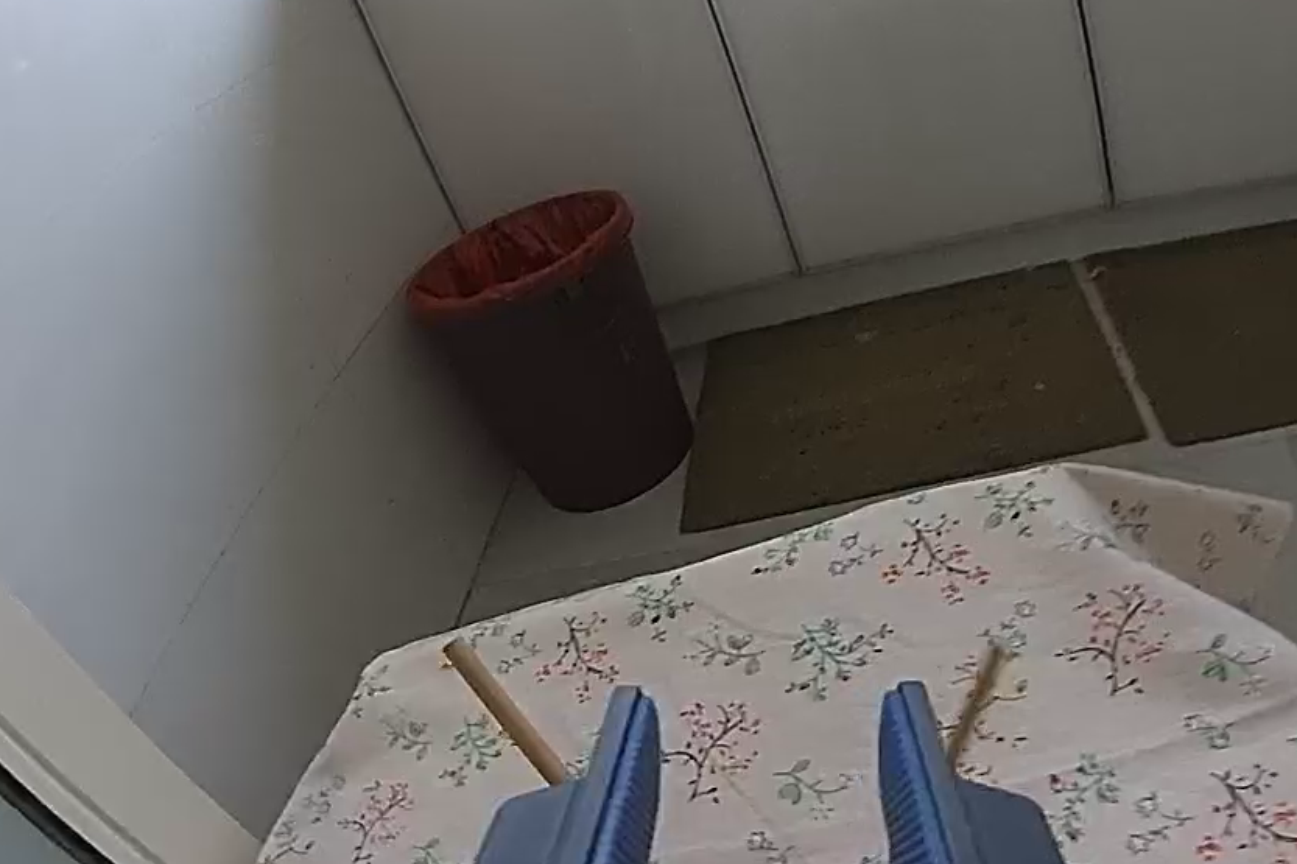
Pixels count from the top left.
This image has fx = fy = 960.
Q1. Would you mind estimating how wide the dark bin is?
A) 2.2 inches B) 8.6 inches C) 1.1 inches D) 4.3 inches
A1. B

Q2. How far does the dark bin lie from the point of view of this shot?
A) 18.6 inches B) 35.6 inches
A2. B

